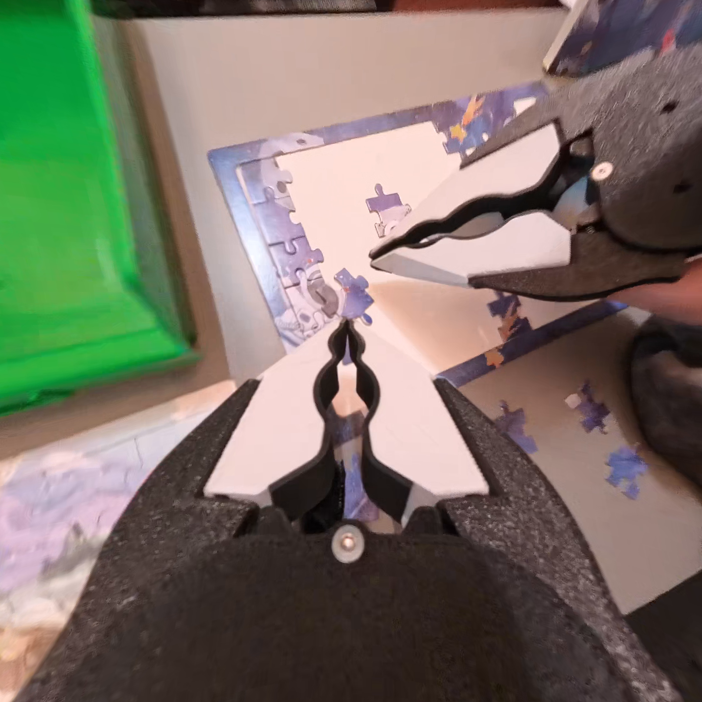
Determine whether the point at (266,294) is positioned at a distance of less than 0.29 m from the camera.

Yes.

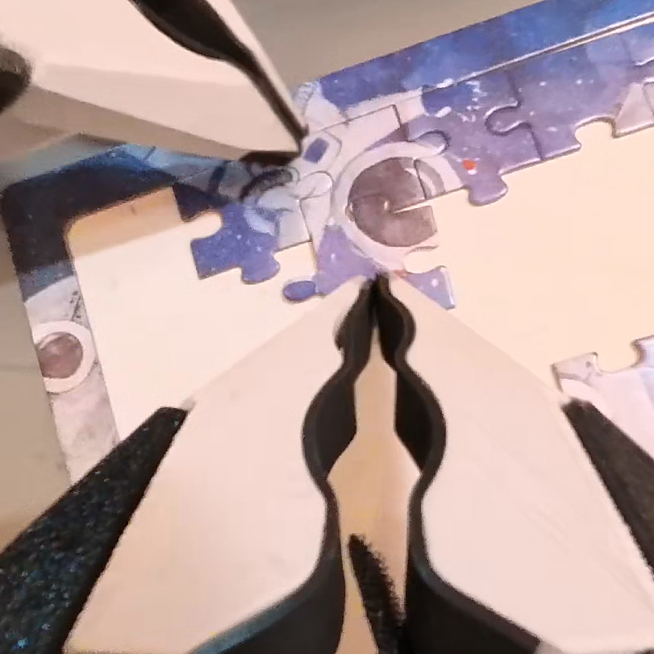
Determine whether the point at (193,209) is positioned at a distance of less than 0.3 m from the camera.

Yes.

